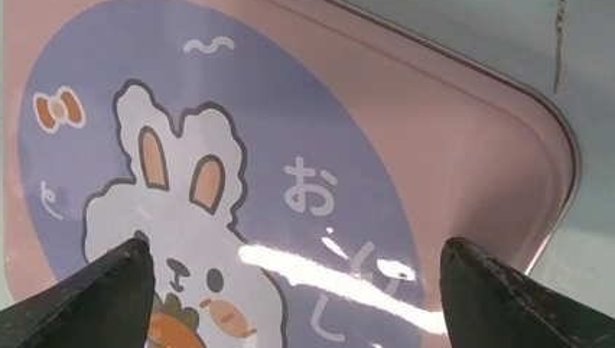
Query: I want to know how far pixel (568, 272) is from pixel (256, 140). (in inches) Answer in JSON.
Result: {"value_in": 3}
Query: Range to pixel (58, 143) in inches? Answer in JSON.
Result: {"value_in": 9}
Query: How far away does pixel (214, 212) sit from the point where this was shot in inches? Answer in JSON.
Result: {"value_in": 8}
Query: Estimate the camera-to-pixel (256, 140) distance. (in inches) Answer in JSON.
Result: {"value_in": 7}
